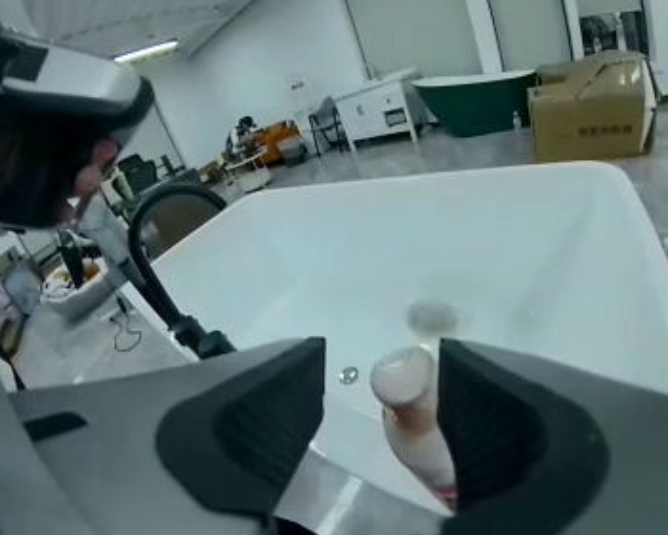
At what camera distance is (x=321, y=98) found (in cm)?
399.9

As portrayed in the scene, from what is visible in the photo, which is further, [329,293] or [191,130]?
[191,130]

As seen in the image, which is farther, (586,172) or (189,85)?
(189,85)

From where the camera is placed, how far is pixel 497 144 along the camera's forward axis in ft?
7.050

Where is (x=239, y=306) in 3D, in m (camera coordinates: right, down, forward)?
(-0.415, 0.178, 1.294)

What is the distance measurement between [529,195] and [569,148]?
1394 millimetres

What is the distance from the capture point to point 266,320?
132.8 centimetres

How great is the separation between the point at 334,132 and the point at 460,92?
7.583ft

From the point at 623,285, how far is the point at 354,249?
0.857 meters

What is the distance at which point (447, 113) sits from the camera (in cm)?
250.0

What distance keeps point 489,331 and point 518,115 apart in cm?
229.9

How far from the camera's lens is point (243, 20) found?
12.217ft

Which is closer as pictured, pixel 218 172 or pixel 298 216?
pixel 298 216

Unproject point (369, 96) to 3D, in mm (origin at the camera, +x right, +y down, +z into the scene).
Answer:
(383, -2043, 3050)

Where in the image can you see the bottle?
(415, 415)

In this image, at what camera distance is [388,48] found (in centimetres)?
303.8

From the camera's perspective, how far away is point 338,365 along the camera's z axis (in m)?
0.995

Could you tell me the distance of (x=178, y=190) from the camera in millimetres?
503
